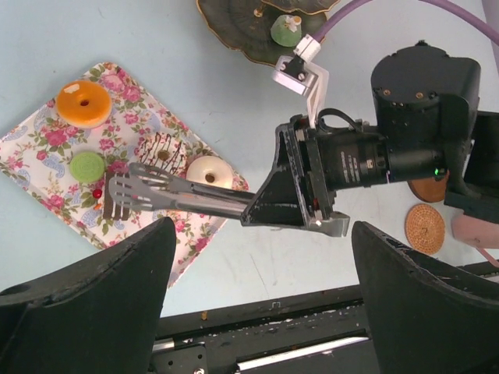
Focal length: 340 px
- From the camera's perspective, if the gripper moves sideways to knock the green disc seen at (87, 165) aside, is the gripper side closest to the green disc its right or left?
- Left.
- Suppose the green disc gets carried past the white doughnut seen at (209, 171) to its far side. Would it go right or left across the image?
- Right.
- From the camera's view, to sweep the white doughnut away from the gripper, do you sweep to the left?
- Yes.
